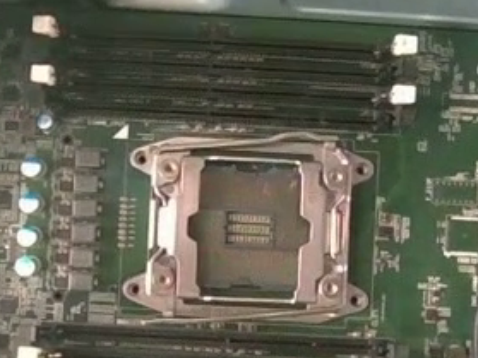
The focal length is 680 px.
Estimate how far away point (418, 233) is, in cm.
29.0
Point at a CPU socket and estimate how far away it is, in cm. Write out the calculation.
Location: (249, 218)
Opposite edges: (150, 222), (349, 230)
Apparent size = √((349 - 150)² + (230 - 222)²) = 199 px
Actual size ≈ 8.4 cm
Distance from the camera = focal length · actual size / apparent size = 680 · 8.4 / 199 = 28.7 cm
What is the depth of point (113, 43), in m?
0.29
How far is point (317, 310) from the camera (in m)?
0.28
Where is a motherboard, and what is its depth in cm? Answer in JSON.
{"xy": [203, 242], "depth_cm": 28.5}
